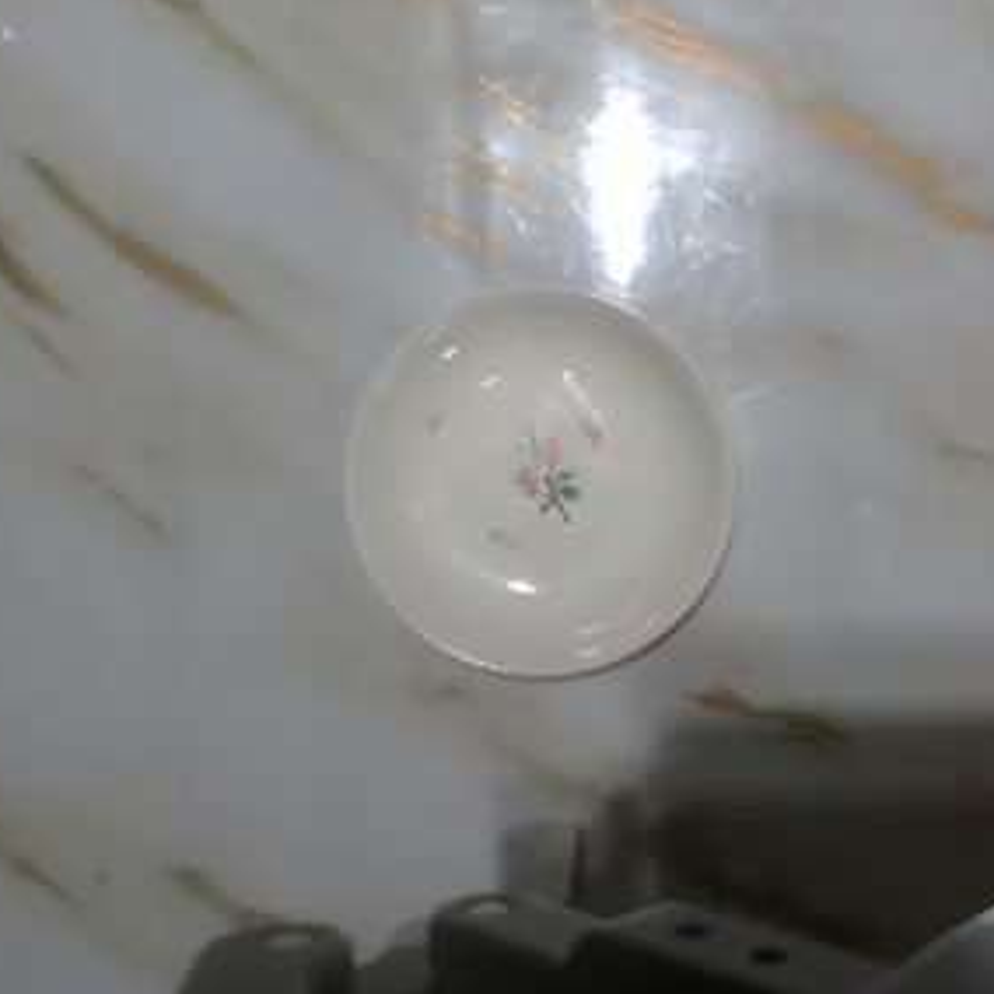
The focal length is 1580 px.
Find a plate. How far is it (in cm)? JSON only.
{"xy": [537, 446], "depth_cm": 42.7}
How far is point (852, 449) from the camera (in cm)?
42.8
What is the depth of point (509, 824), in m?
0.430
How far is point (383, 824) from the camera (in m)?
0.431
